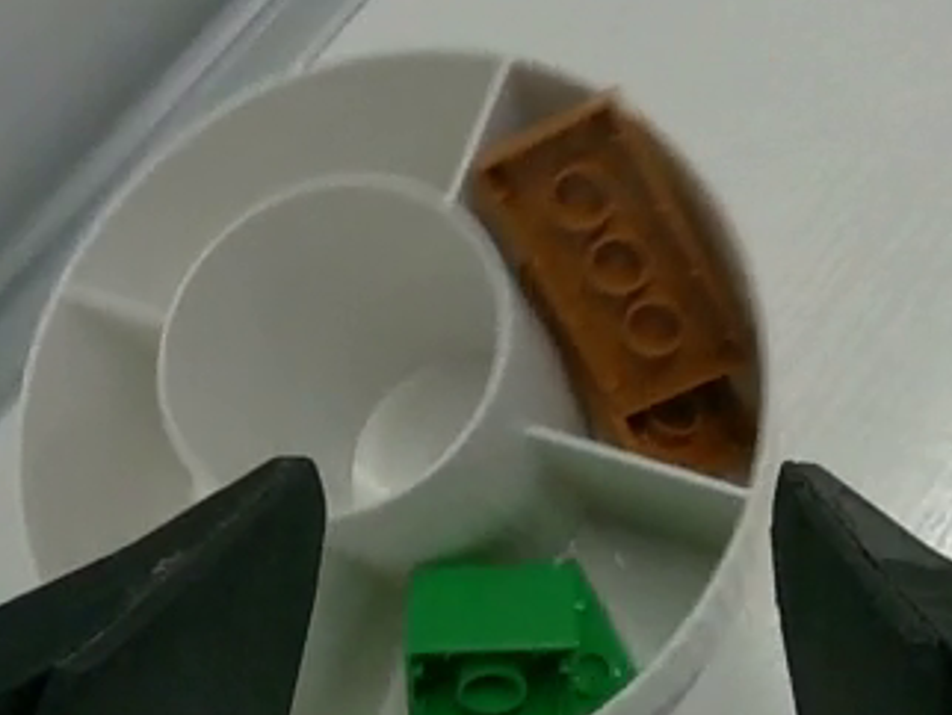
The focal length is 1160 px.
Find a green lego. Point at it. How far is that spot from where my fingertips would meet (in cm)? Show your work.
Where the fingertips would meet: pixel (542, 488), depth: about 14.9 cm
Green lego: pixel (515, 654), depth: about 20.7 cm
Ahead = object depth - fingertip depth = 20.7 - 14.9 = 5.8 cm
Right of the fingertips: about -0.7 cm
Down from the fingertips: about 3.6 cm
Straight-line distance = sqrt(ahead^2 + right^2 + down^2) = sqrt(5.8^2 + (-0.7)^2 + 3.6^2) = 6.9 cm
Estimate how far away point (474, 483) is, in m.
0.201
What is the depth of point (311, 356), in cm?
23.0
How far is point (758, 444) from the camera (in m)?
0.203
